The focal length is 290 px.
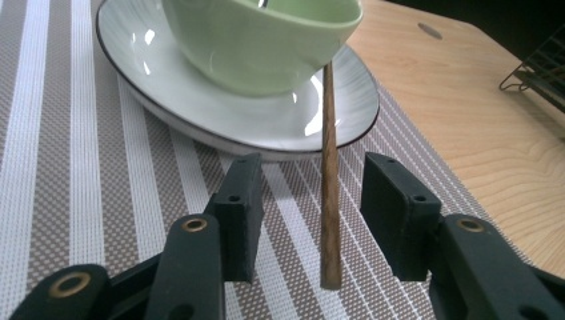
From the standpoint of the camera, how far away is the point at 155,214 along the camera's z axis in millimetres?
128

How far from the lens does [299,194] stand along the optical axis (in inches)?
6.45

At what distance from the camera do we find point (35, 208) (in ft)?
0.369

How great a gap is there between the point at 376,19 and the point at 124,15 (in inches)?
14.35

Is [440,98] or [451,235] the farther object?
[440,98]

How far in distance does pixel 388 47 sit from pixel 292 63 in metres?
0.268

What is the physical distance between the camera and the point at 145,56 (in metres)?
0.176

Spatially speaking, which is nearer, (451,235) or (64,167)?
(451,235)

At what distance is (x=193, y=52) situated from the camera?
0.511 ft

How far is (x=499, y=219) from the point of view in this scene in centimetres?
21.6

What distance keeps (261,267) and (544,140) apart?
0.404m

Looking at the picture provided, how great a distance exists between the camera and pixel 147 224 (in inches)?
4.87

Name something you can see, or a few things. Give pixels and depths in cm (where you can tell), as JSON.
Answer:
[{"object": "green bowl", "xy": [259, 40], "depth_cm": 13.4}, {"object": "striped placemat", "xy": [72, 175], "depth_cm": 12.6}, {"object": "wooden chopstick", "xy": [329, 194]}, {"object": "pale plate", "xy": [173, 100], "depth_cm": 16.3}]

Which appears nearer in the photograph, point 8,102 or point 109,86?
point 8,102

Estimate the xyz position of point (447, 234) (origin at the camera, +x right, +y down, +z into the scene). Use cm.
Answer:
(3.7, 1.7, 6.6)

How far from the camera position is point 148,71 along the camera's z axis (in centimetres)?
16.9

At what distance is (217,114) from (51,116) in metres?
0.081

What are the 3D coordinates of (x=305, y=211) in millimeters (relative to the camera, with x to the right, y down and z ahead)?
(12, 28, 158)
